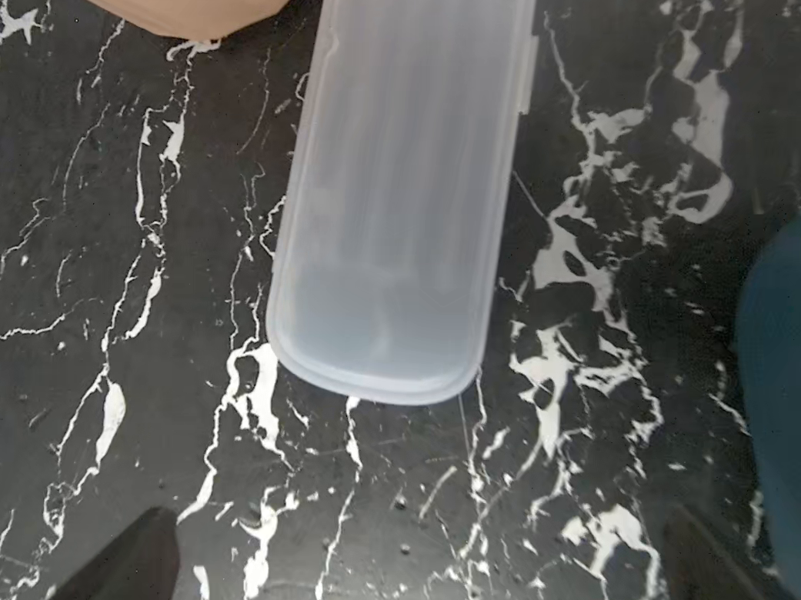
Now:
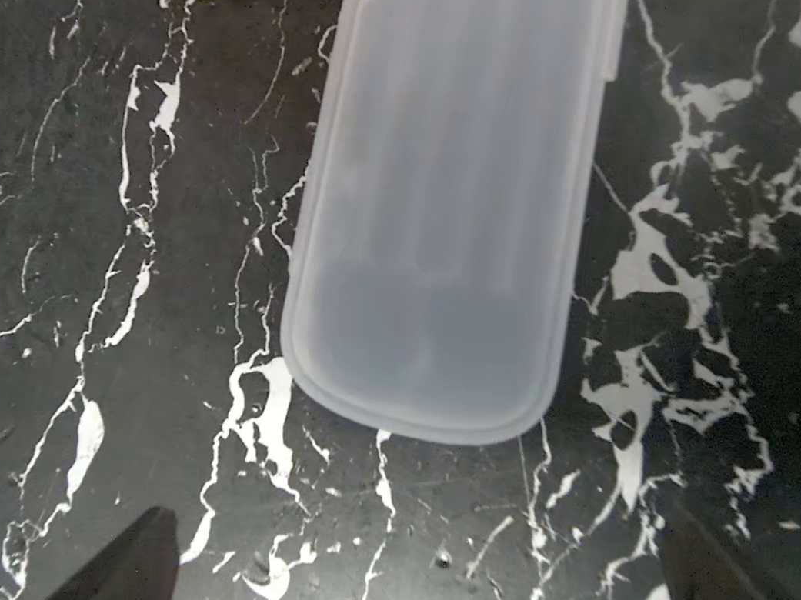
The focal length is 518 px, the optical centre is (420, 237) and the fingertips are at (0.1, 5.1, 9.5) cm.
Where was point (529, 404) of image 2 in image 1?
[464, 368]
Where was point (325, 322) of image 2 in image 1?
[303, 310]
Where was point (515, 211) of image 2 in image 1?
[450, 218]
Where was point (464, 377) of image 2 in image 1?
[414, 351]
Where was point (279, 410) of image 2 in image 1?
[267, 386]
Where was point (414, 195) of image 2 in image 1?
[372, 208]
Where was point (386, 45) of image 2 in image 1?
[348, 88]
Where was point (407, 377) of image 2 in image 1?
[370, 352]
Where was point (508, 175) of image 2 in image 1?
[444, 190]
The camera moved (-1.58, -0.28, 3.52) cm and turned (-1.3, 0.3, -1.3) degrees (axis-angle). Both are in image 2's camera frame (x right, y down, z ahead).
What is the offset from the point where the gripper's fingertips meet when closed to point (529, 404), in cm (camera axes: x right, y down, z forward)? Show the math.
In image 1: (464, 368)
Lens distortion: small
Without the rotation = (464, 368) rotated by (1.3, -0.3, 1.3) degrees = (458, 356)
Parallax in x = 458 - 529 = -71 px
Pixels from centre = 458 - 420 = 38 px
Depth = (focal length · move right - pixels from centre · move ahead) / parallax = (518 · (-1.58) - 38 · 3.52) / (-71) = (-818.44 - 133.76) / (-71) = -952.2 / (-71) = 13.4 cm
Right of the camera ≈ 2.8 cm
Down from the camera ≈ 4.0 cm
From the fingertips = (right, down, depth) - fingertips = (2.8, 4.0, 13.4) - (0.1, 5.1, 9.5) = (2.7, -1.1, 3.9) cm
If I closed now, would that point be between the fingertips? no
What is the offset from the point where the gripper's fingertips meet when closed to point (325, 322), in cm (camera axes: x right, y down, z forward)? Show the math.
In image 1: (303, 310)
Lens distortion: small
Without the rotation = (303, 310) rotated by (1.3, -0.3, 1.3) degrees = (299, 295)
Parallax in y = 295 - 322 = -27 px
Pixels from centre = 295 - 237 = 58 px
Depth = (focal length · move down - pixels from centre · move ahead) / parallax = (518 · (-0.28) - 58 · 3.52) / (-27) = (-145.04 - 204.16) / (-27) = -349.2 / (-27) = 12.9 cm
Right of the camera = (x - centre x) · depth / focal length = (325 - 420) · 12.9 / 518 = -2.4 cm
Down from the camera = (y - centre y) · depth / focal length = (322 - 237) · 12.9 / 518 = 2.1 cm
From the fingertips = (right, down, depth) - fingertips = (-2.4, 2.1, 12.9) - (0.1, 5.1, 9.5) = (-2.5, -3.0, 3.4) cm
If I closed now, would that point be between the fingertips? no
